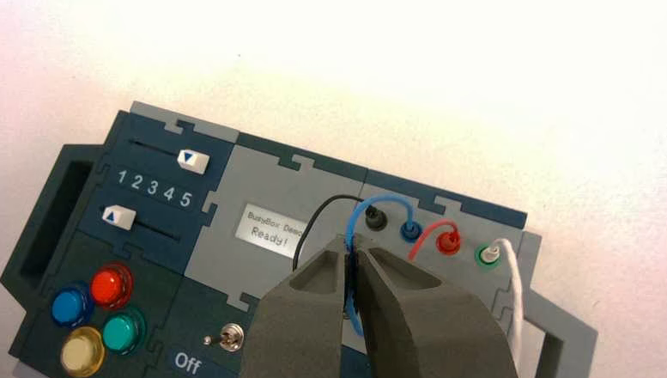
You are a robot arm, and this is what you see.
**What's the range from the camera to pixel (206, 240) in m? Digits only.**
0.253

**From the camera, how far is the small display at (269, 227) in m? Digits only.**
0.247

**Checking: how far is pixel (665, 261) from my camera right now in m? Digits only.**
0.271

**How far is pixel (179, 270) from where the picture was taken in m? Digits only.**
0.252

